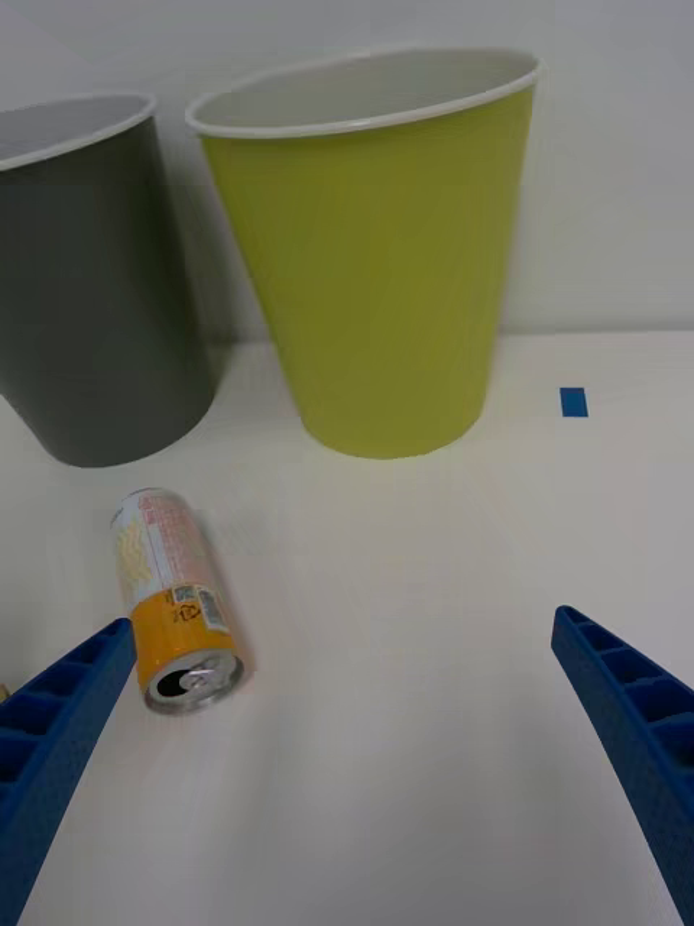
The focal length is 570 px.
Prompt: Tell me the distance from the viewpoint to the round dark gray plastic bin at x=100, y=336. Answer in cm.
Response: 38.7 cm

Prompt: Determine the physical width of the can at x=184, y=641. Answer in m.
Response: 0.047 m

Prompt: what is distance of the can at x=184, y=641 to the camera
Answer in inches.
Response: 10.8 in

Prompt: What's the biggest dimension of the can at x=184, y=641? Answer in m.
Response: 0.135 m

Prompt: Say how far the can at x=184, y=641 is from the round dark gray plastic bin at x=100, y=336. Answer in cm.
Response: 22.5 cm

